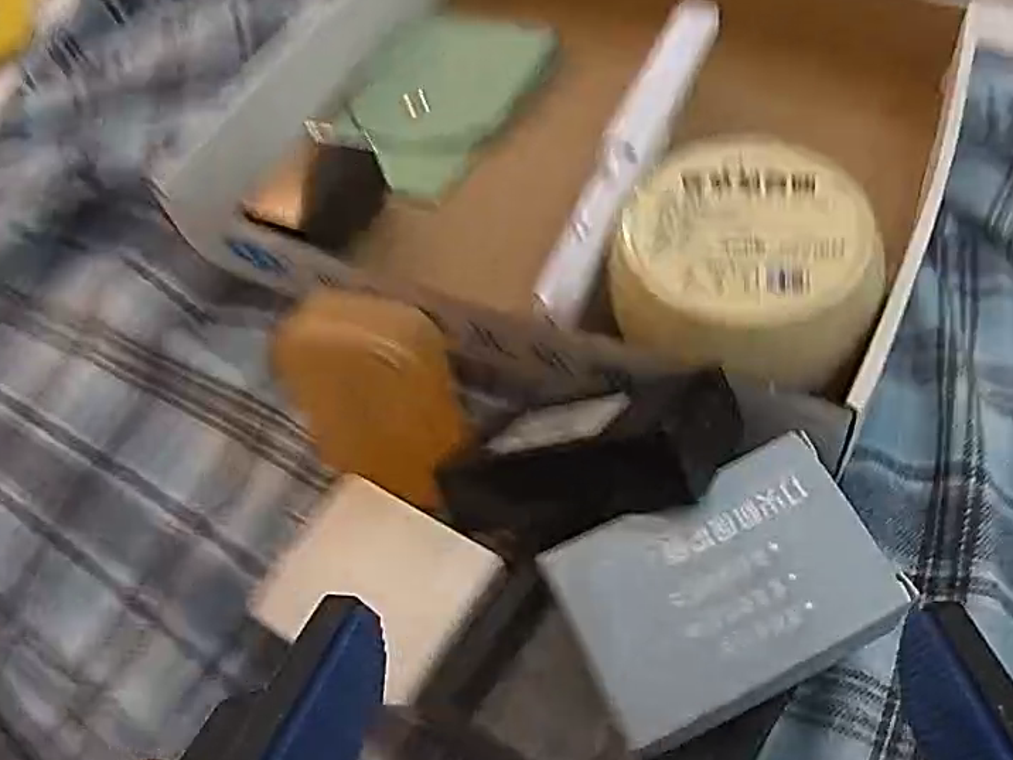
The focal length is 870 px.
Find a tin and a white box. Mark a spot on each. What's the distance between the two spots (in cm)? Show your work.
Tin: at (746, 266), depth ≈ 20.7 cm
White box: at (382, 571), depth ≈ 19.7 cm
Gap across the image ≈ 11.3 cm
Depth gap = 20.7 - 19.7 = 1.0 cm
Straight-line distance = sqrt(gap across the image^2 + depth gap^2) = sqrt(11.3^2 + 1.0^2) = 11.3 cm
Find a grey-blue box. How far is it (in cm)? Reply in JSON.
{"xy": [722, 606], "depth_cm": 16.8}
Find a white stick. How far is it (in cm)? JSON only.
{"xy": [637, 146], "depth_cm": 24.7}
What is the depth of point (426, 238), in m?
0.287
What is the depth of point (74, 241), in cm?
31.0
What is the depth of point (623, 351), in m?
0.210
